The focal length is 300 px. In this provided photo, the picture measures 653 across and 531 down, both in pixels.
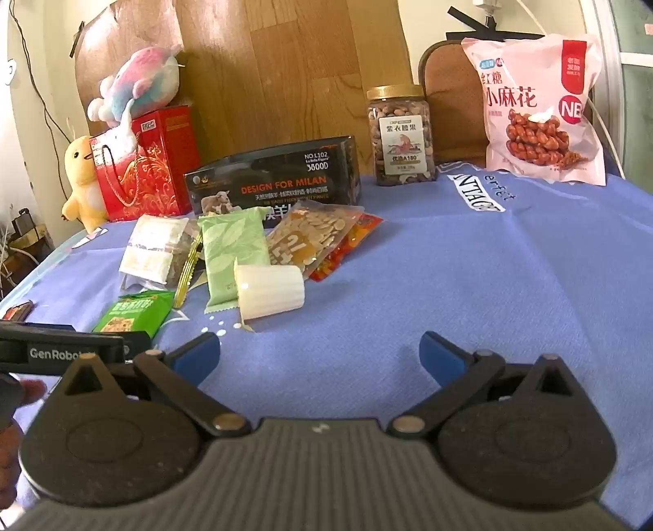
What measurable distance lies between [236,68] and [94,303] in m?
0.454

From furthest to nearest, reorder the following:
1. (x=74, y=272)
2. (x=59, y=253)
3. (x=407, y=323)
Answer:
1. (x=59, y=253)
2. (x=74, y=272)
3. (x=407, y=323)

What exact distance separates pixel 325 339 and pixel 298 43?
0.487 metres

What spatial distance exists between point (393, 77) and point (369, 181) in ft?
0.635

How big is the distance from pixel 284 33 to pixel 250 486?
0.572 m

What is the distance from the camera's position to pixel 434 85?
0.419m

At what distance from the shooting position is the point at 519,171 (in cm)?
37.8

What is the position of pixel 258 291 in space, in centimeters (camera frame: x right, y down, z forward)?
(-3.7, 1.8, 18.6)

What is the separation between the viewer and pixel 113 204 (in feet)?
1.659

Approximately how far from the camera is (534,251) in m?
0.203

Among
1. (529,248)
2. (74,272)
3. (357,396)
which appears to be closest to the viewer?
(357,396)

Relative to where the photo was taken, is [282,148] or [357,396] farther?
[282,148]

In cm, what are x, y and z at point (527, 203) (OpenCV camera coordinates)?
(23.2, -6.6, 27.4)

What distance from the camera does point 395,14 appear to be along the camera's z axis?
0.372m

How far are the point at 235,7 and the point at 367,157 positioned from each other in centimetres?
38.2

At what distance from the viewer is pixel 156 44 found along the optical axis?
437 millimetres

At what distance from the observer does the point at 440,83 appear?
414mm

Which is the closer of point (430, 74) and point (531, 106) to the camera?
point (531, 106)

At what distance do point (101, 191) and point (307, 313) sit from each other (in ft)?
1.831

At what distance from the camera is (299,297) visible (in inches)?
7.85

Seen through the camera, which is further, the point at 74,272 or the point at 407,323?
the point at 74,272

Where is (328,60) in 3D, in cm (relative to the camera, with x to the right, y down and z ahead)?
(1.7, -34.3, 43.4)

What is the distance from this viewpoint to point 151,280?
240 millimetres
